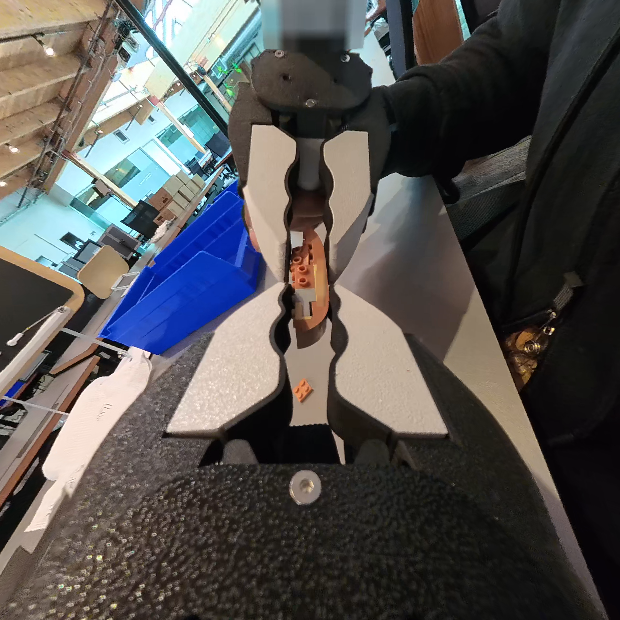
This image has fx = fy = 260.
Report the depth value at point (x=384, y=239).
11.5 inches
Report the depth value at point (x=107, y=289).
70.9 inches
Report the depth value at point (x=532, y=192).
5.8 inches
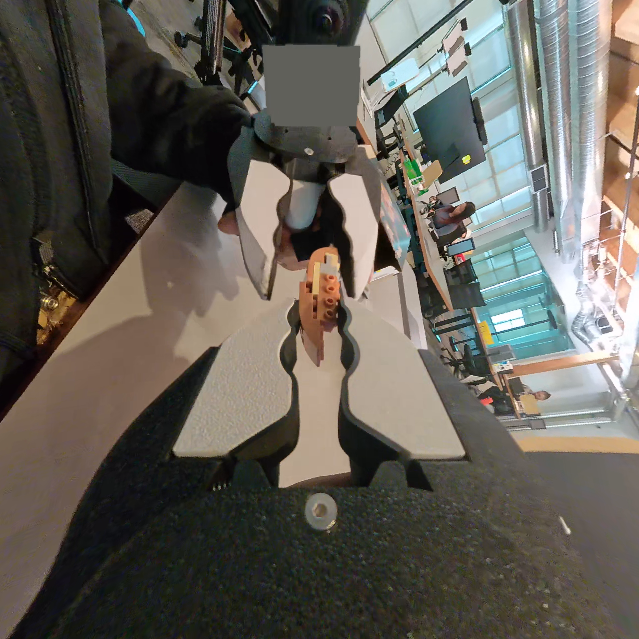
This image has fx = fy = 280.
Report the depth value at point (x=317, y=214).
8.4 inches
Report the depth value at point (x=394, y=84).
71.9 inches
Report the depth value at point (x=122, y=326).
7.3 inches
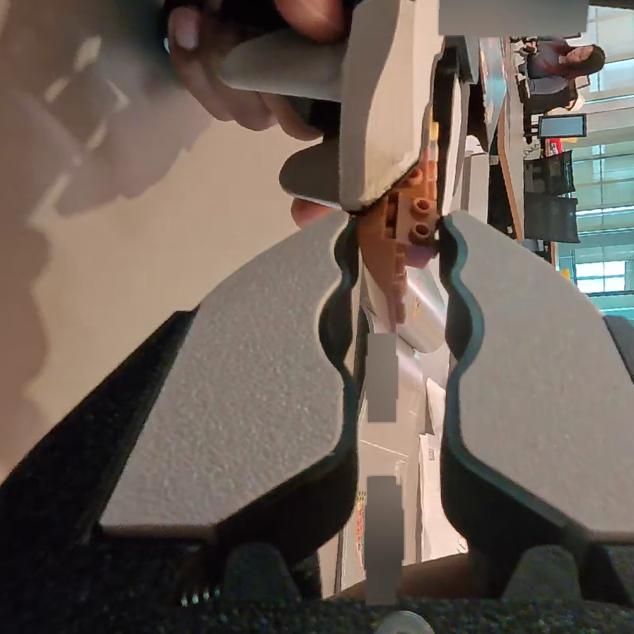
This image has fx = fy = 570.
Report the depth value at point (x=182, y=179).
9.8 inches
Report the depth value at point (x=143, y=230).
9.0 inches
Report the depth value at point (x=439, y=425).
23.1 inches
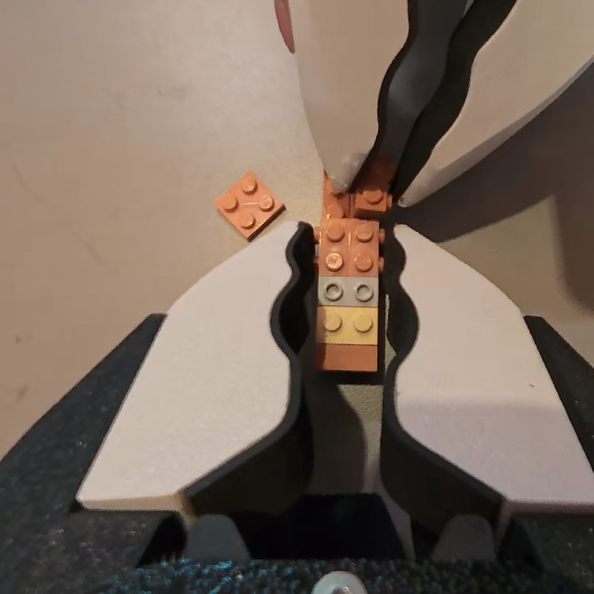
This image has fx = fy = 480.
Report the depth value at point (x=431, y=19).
6.1 inches
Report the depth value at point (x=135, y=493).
2.6 inches
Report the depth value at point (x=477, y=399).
2.9 inches
